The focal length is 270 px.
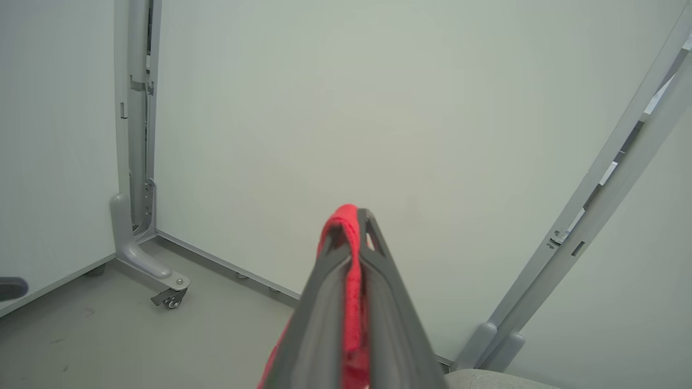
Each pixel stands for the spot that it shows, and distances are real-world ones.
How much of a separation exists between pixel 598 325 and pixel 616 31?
601 mm

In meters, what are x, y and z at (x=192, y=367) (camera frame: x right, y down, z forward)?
(-0.336, 0.384, 0.567)

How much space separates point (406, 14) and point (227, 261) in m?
0.760

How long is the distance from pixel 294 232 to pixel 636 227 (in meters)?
0.729

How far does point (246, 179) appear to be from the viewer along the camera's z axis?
2.205 ft

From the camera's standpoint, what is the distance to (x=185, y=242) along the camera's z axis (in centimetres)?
79.4

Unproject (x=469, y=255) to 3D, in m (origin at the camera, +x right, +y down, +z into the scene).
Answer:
(0.279, 0.139, 0.593)

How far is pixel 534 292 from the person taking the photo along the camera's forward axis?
0.583 meters

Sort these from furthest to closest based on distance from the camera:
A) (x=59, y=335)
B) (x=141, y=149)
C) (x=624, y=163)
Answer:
(x=141, y=149)
(x=59, y=335)
(x=624, y=163)

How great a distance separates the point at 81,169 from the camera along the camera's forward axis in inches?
20.64

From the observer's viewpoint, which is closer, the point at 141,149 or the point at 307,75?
the point at 307,75

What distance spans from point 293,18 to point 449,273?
64.7cm

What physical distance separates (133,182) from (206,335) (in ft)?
1.476

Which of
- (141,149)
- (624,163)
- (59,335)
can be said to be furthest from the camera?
(141,149)

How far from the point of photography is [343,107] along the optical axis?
559 millimetres

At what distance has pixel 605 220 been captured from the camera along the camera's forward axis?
50.4cm

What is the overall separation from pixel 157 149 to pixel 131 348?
0.490 metres

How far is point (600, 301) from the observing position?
55.0cm

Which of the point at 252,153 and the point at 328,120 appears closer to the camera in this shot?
the point at 328,120

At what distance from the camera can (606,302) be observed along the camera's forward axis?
21.53 inches

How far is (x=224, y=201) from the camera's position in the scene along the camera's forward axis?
2.330ft

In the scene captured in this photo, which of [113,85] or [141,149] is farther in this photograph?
[141,149]

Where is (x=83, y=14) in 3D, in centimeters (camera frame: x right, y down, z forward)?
(-45.6, -31.3, 42.7)
